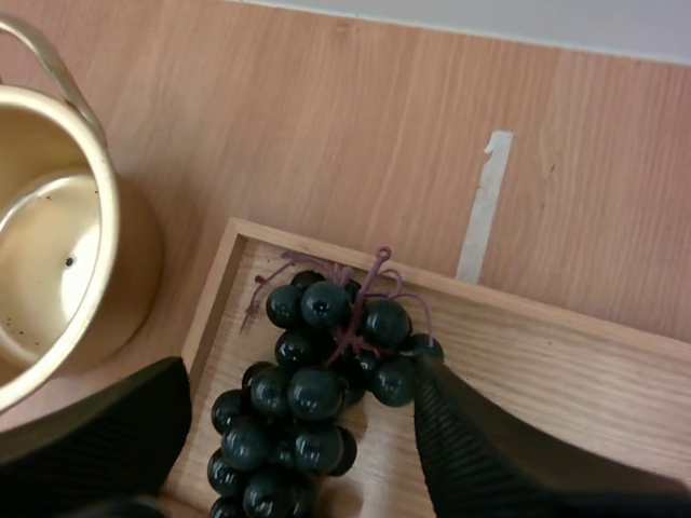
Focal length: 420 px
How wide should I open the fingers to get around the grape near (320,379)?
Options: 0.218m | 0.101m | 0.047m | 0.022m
0.022m
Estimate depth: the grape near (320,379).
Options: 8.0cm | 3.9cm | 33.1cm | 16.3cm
16.3cm
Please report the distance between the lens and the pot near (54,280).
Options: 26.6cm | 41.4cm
26.6cm
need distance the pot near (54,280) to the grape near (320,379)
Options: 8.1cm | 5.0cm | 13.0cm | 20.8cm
20.8cm
